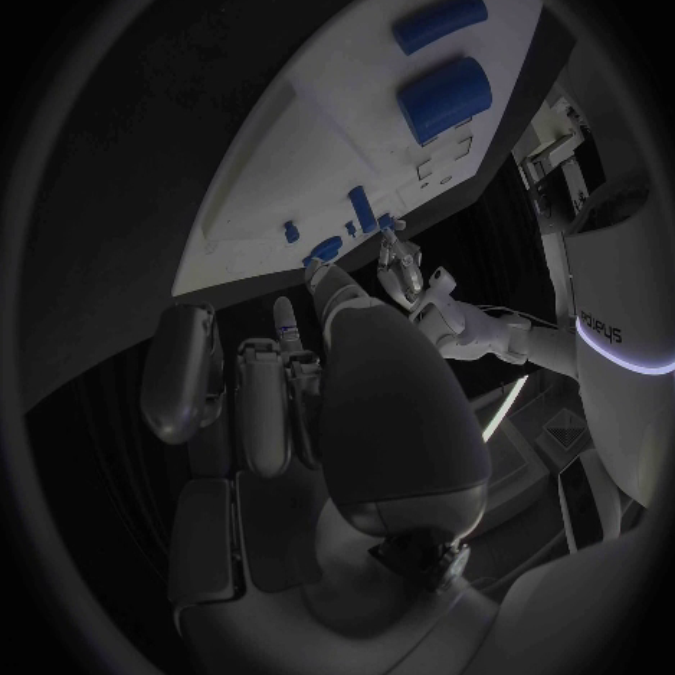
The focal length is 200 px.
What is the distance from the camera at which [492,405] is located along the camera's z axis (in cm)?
135.7

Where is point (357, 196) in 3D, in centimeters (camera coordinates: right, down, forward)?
(2.0, -11.1, 16.9)

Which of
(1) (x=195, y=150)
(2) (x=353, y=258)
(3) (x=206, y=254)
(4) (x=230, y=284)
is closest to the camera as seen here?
(1) (x=195, y=150)

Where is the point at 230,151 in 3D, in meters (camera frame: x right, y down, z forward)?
(-0.064, -0.090, 0.085)

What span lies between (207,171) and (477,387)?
1.673 meters

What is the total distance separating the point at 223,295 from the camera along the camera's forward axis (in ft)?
0.953

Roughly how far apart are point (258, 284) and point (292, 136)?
0.293 meters

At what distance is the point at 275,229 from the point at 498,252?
159.3cm

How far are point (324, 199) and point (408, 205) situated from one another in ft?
0.733

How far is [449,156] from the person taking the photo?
153mm

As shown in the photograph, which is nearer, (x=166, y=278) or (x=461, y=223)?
(x=166, y=278)

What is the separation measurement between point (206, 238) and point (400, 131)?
7.07 inches

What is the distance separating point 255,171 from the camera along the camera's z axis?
9.3 cm

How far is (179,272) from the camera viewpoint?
0.155 meters

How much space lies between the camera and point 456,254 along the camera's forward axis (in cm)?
119.7

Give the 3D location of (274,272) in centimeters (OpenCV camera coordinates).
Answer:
(-11.4, -9.3, 32.8)

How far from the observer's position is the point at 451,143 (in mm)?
135

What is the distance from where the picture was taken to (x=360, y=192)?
0.553ft

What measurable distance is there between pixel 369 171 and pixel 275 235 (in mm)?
104

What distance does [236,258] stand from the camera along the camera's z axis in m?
0.205

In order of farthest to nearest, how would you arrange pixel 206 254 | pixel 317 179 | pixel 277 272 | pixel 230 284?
pixel 277 272, pixel 230 284, pixel 206 254, pixel 317 179

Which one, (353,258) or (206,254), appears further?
(353,258)

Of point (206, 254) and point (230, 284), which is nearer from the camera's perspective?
point (206, 254)
